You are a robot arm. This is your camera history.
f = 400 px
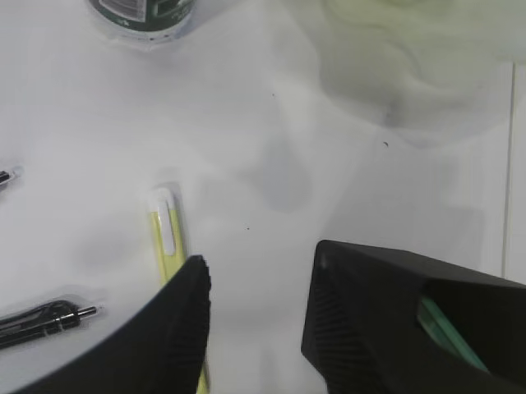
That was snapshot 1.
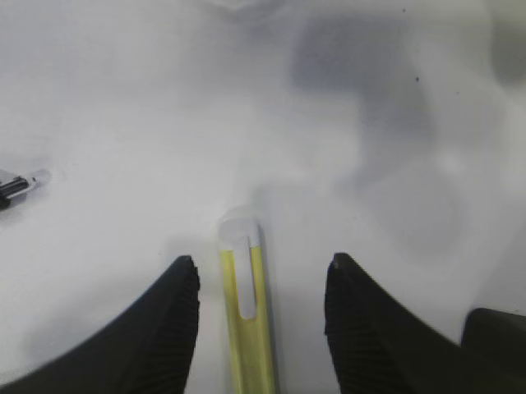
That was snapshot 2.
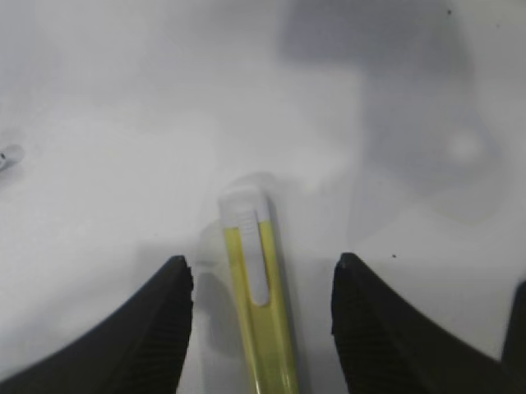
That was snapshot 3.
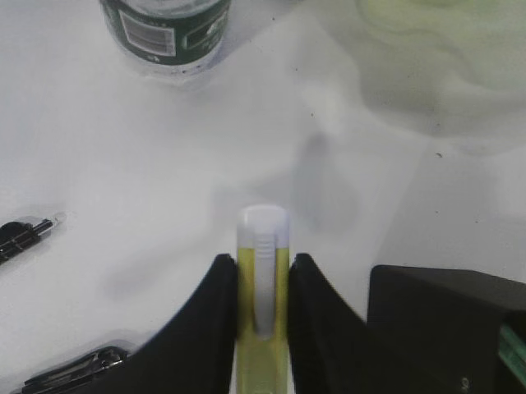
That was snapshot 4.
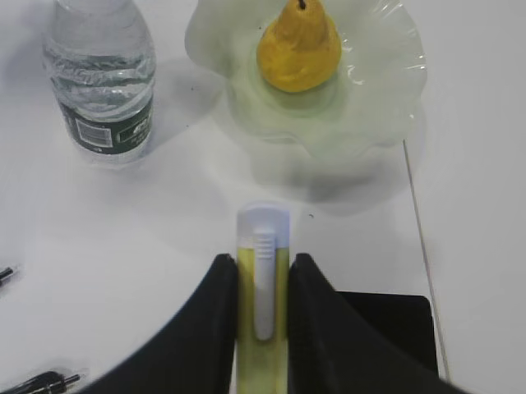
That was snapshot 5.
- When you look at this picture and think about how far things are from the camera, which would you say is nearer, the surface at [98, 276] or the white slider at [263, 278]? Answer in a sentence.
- Of the two, the surface at [98, 276] and the white slider at [263, 278], the one nearest the camera is the white slider at [263, 278].
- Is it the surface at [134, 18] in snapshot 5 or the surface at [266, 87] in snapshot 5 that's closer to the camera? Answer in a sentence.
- Of the surface at [134, 18] in snapshot 5 and the surface at [266, 87] in snapshot 5, the camera is closer to the surface at [134, 18] in snapshot 5.
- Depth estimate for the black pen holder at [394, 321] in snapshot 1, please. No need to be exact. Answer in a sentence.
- The estimated depth of the black pen holder at [394, 321] in snapshot 1 from the camera is 0.08m.
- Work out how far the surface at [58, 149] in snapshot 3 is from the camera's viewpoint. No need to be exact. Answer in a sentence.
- From the lens, the surface at [58, 149] in snapshot 3 is about 0.13m away.
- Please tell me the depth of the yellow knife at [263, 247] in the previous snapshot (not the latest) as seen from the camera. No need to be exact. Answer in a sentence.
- The depth of the yellow knife at [263, 247] in the previous snapshot (not the latest) is 0.11m.
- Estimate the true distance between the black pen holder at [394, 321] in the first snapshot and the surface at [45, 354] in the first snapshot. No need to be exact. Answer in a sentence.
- In the real scene, the black pen holder at [394, 321] in the first snapshot and the surface at [45, 354] in the first snapshot are separated by 0.20m, point to point.
